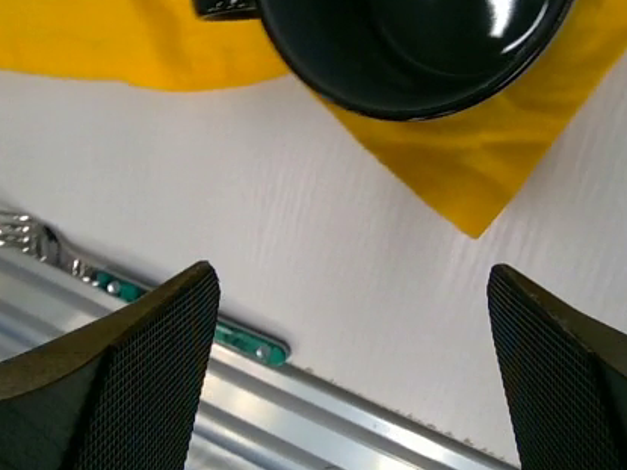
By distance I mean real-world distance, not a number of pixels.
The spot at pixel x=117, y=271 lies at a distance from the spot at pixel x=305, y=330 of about 118 mm.
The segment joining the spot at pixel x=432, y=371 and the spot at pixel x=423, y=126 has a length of 116 mm.
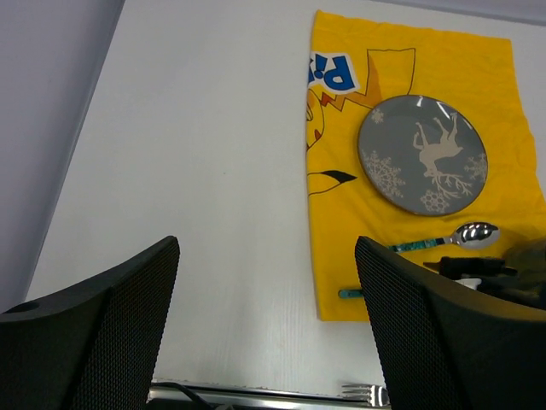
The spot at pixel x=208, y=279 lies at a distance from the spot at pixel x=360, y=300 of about 210 mm.
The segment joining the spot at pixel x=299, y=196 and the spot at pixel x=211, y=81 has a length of 247 mm.
